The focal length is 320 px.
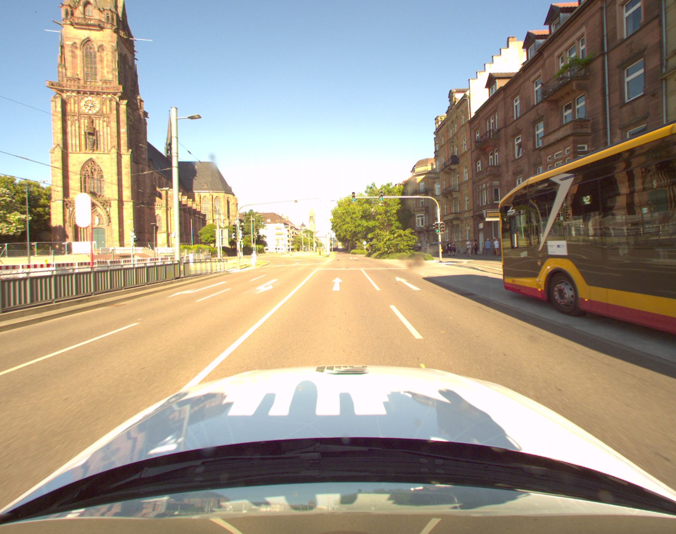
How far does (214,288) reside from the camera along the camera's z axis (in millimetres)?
13368

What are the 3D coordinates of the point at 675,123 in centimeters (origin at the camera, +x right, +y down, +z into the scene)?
(463, -195, 421)

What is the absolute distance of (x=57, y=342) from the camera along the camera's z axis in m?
5.92

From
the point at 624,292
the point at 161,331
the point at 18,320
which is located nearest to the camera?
the point at 624,292

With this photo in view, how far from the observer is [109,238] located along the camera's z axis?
191ft

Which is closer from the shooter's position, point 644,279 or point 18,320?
point 644,279

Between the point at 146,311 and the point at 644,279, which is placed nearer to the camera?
the point at 644,279

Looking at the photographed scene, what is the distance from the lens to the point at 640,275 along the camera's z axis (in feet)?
16.3

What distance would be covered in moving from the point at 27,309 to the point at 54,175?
66070 millimetres

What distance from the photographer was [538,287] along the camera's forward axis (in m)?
7.56

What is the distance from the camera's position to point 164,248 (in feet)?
194

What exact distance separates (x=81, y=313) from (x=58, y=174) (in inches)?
2598

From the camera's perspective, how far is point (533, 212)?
761cm

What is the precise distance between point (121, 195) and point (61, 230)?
11.4 meters

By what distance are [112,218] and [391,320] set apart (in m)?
67.4

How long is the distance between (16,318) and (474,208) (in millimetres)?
38697

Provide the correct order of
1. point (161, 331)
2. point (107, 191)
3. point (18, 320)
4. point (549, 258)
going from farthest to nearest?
point (107, 191) > point (18, 320) > point (549, 258) > point (161, 331)

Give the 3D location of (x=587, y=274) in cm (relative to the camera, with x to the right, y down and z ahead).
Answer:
(476, 13, 604)

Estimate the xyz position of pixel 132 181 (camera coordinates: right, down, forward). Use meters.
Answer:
(-42.75, -17.74, 64.54)

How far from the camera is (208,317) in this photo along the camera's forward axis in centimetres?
748

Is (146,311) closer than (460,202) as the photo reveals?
Yes

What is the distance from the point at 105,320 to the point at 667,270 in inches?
432

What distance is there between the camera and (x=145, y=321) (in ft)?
24.5
